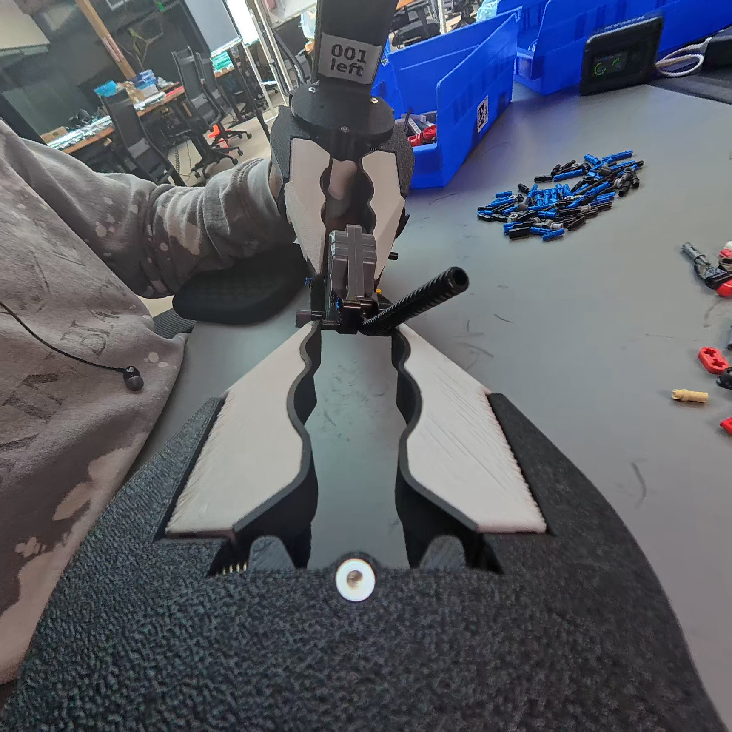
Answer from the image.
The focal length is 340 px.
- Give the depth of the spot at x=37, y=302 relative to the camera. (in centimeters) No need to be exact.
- 25 cm
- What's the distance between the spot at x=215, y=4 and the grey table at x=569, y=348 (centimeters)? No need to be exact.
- 259 cm
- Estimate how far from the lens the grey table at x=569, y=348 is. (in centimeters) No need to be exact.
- 21 cm
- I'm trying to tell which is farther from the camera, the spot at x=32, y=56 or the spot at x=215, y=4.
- The spot at x=32, y=56
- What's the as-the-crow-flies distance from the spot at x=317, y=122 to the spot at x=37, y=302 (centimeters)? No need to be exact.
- 24 cm
